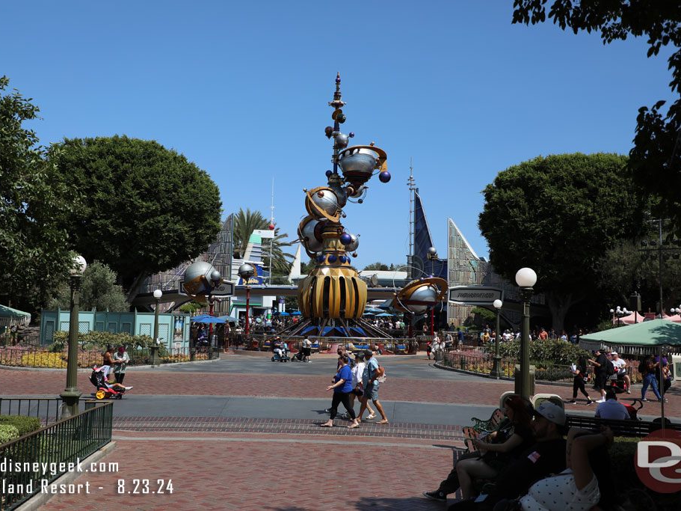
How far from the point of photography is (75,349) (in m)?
10.6

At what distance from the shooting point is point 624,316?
44231 mm

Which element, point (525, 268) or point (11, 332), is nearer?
point (525, 268)

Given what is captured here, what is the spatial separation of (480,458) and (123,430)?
7710 mm

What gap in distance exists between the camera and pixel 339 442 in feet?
38.3

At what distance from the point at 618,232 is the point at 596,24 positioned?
42137mm

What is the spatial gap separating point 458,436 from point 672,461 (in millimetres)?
6616

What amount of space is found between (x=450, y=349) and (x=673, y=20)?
3016 cm

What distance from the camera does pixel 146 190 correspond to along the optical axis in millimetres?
45687

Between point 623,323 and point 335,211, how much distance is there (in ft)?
58.3

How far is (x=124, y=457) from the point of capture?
9731mm

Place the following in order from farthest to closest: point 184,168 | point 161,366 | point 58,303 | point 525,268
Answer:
point 184,168, point 58,303, point 161,366, point 525,268

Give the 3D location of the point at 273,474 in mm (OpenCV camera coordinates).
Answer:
(-944, 3072, 8869)

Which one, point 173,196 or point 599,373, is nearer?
point 599,373

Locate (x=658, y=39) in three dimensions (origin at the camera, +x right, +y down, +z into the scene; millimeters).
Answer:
(4201, -2852, 8477)

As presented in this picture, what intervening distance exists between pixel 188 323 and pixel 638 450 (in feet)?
90.0

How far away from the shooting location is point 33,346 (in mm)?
26707

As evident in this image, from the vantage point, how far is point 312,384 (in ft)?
67.9

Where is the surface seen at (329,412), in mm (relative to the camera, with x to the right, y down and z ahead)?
(-263, 3666, 14803)

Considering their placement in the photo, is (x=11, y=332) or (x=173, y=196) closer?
(x=11, y=332)

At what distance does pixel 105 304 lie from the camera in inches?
1607

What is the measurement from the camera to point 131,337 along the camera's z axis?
1084 inches

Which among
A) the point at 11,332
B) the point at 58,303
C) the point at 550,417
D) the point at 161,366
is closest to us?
the point at 550,417
